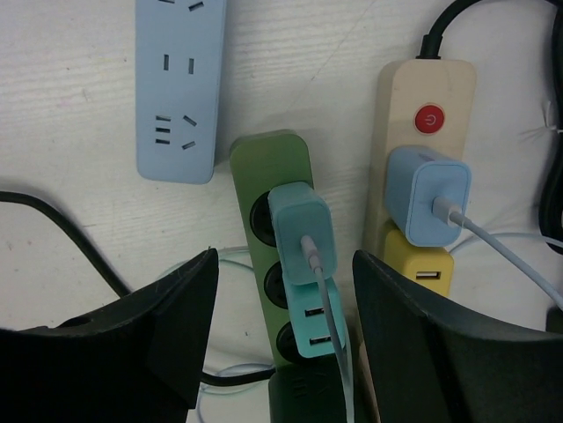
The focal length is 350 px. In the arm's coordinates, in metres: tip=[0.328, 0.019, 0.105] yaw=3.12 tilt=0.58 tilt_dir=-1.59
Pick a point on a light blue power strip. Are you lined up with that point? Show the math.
Light blue power strip: pixel (180, 33)
Spot straight below the gripper: (285, 242)
Error right in the image ≈ -0.054 m
Error up in the image ≈ 0.099 m
Image right, in the arm's axes = (cos(yaw), sin(yaw)) = (cos(3.12), sin(3.12)) = (-1.000, 0.022)
Image up, in the arm's axes = (-sin(yaw), cos(yaw)) = (-0.022, -1.000)
Move = error right · image right + error up · image up = -0.054 · (-1.000, 0.022) + 0.099 · (-0.022, -1.000) = (0.052, -0.100) m
Target = tip + move = (0.328, 0.019) + (0.052, -0.100) = (0.380, -0.081) m
Length of the move = √(0.052² + (-0.100)²) = 0.113 m
Lined up (within 0.02 m)? 0.113 ≥ 0.02, so no
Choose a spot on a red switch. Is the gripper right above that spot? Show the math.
Red switch: pixel (431, 116)
Spot straight below the gripper: (285, 242)
Error right in the image ≈ 0.080 m
Error up in the image ≈ 0.058 m
Image right, in the arm's axes = (cos(yaw), sin(yaw)) = (cos(3.12), sin(3.12)) = (-1.000, 0.022)
Image up, in the arm's axes = (-sin(yaw), cos(yaw)) = (-0.022, -1.000)
Move = error right · image right + error up · image up = 0.080 · (-1.000, 0.022) + 0.058 · (-0.022, -1.000) = (-0.081, -0.056) m
Target = tip + move = (0.328, 0.019) + (-0.081, -0.056) = (0.247, -0.037) m
Length of the move = √((-0.081)² + (-0.056)²) = 0.098 m
Lined up (within 0.02 m)? 0.098 ≥ 0.02, so no
